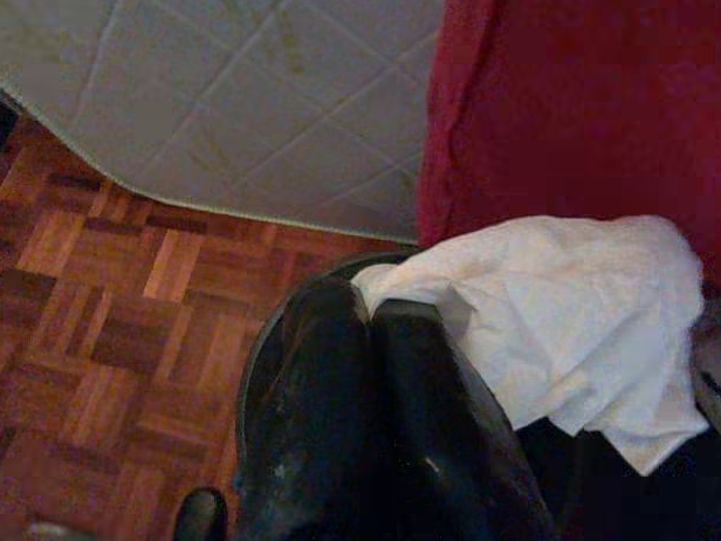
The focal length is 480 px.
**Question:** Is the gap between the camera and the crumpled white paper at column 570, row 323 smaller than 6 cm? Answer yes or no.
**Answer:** no

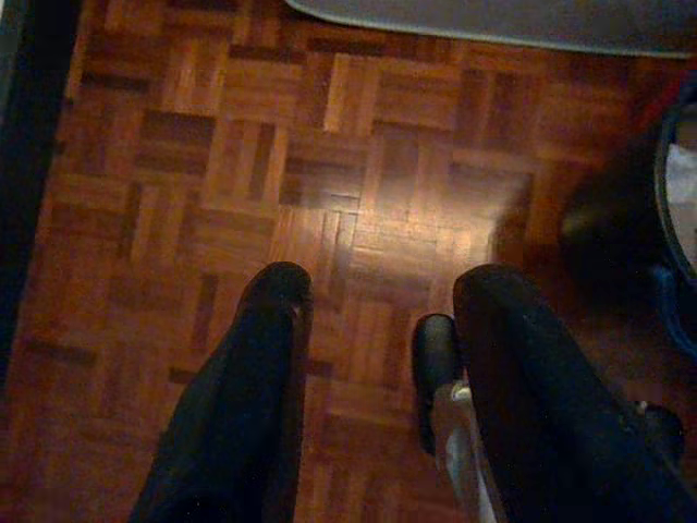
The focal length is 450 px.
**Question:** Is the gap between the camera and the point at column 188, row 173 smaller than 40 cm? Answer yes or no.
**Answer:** no

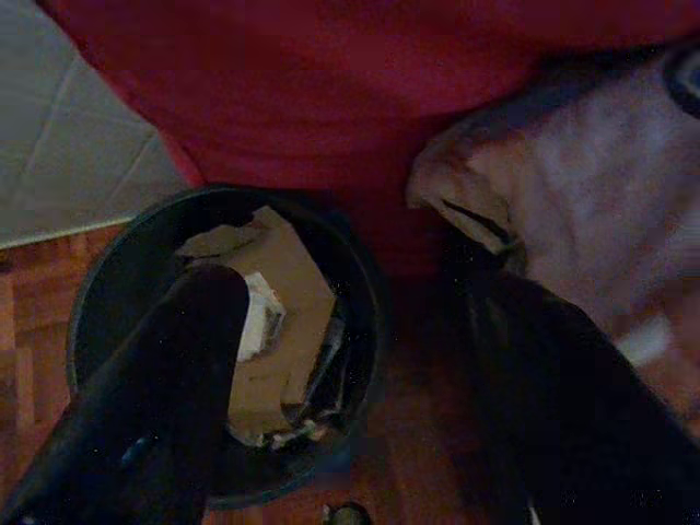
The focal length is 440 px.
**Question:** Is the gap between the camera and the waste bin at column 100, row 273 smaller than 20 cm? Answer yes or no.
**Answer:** no

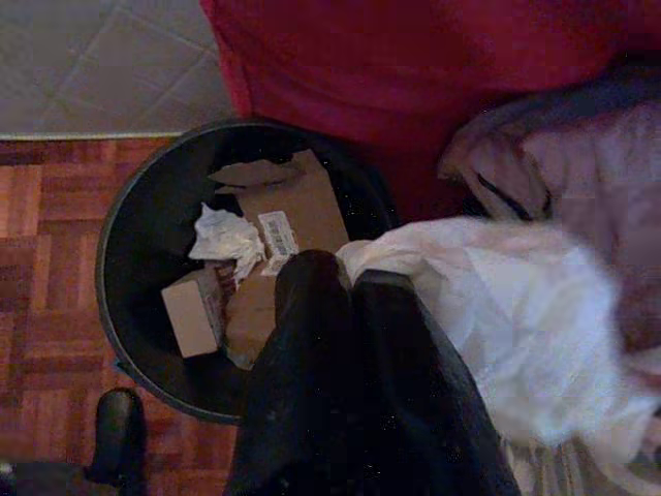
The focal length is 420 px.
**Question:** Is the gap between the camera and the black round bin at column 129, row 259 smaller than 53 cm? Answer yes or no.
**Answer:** yes

